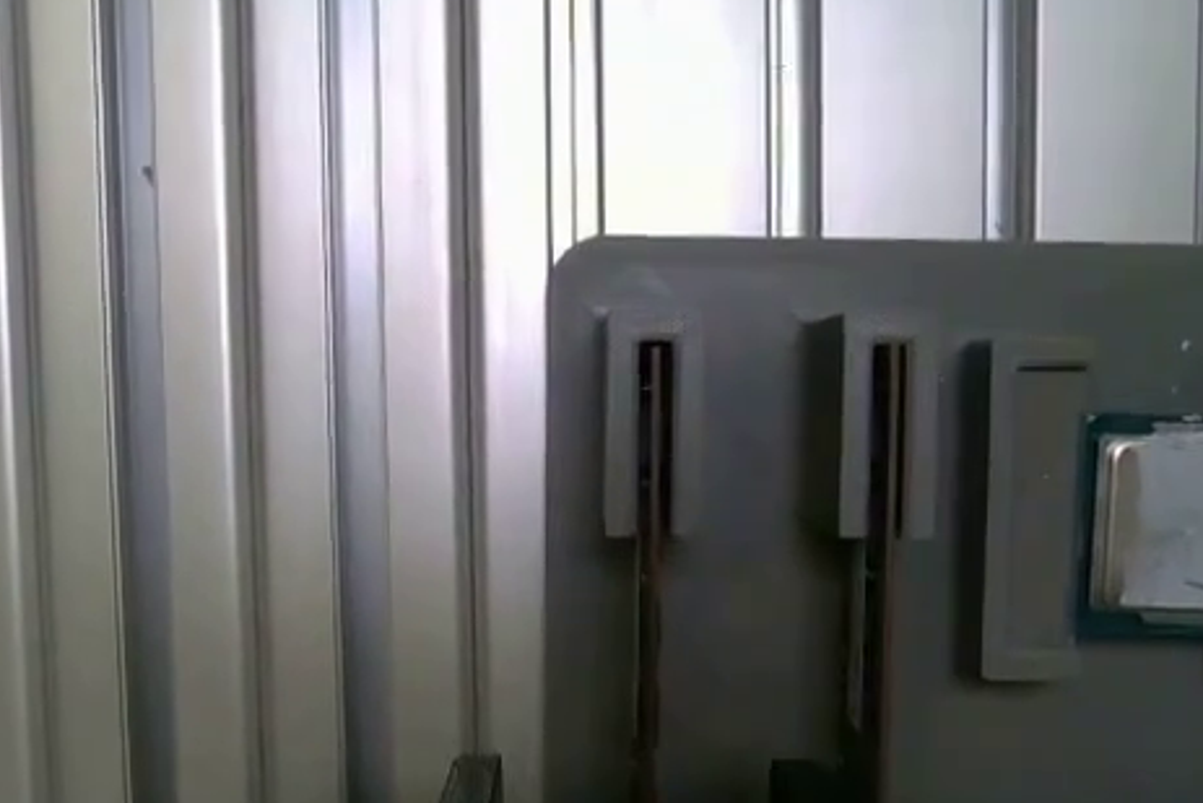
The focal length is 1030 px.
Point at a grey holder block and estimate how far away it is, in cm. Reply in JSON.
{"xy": [1027, 645], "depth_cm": 17.1}
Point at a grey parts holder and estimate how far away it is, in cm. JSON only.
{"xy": [1045, 754], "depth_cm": 18.1}
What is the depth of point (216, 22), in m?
0.178
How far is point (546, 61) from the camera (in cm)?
17.9
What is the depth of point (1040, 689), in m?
0.180
